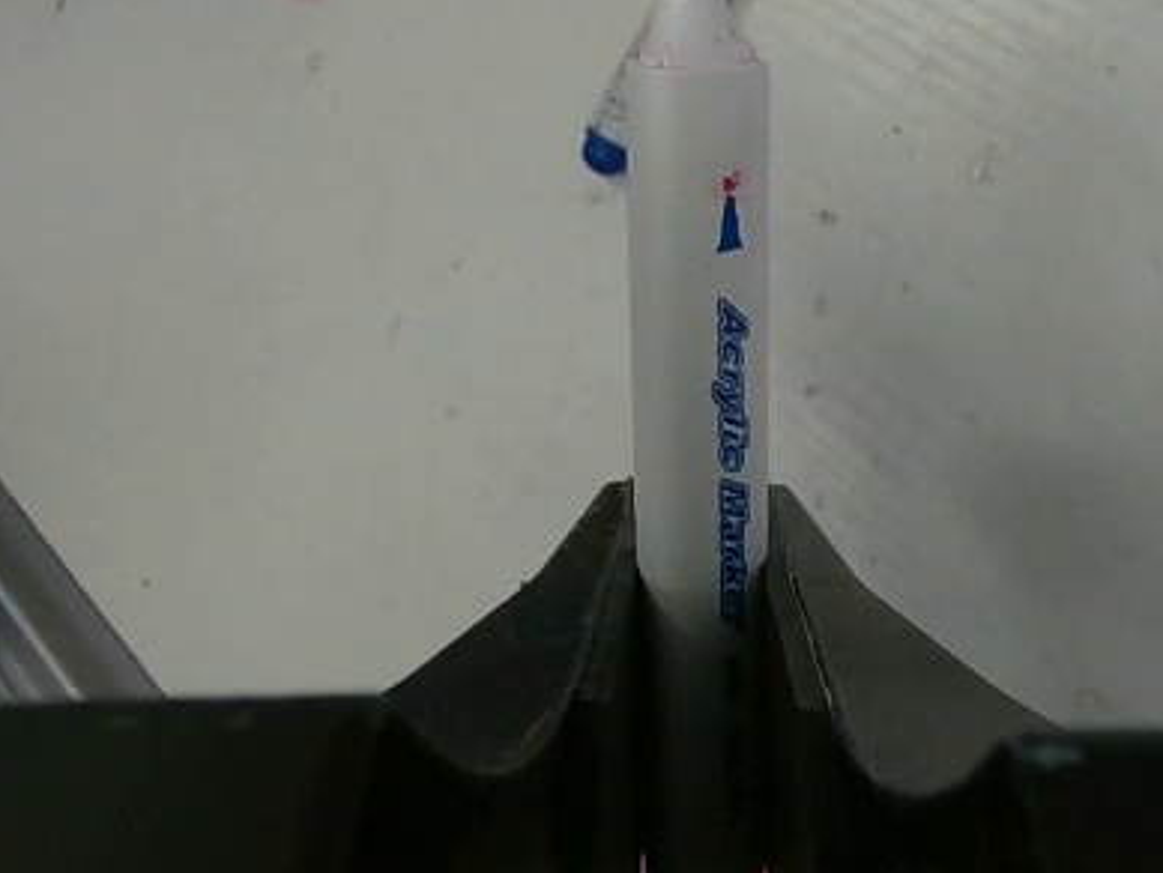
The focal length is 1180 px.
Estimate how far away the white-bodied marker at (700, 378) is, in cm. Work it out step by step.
Physical size: about 1.2 cm
Edge pixels: (632, 378), (766, 378)
Size in pixels = 766 - 632 = 134 px
Distance = focal length * physical size / size in pixels = 1180 * 1.2 / 134 = 10.6 cm
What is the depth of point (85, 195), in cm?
30.6
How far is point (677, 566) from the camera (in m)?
0.105
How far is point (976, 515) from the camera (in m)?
0.202
